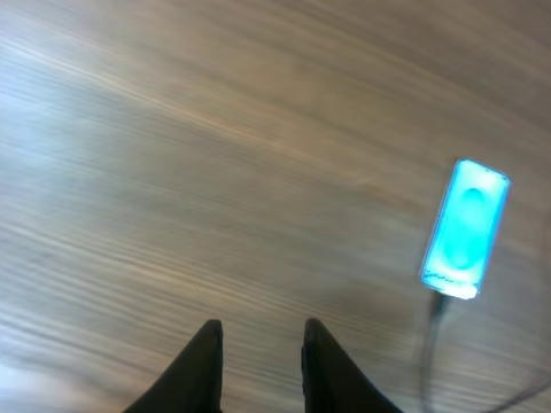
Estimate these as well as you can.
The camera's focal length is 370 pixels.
**How long does the phone measure from end to end? Use mm. Tell me briefly.**
Estimated 148 millimeters.

**Depth reading at the phone? Use mm. Tell me briefly.**
It's about 412 millimeters away.

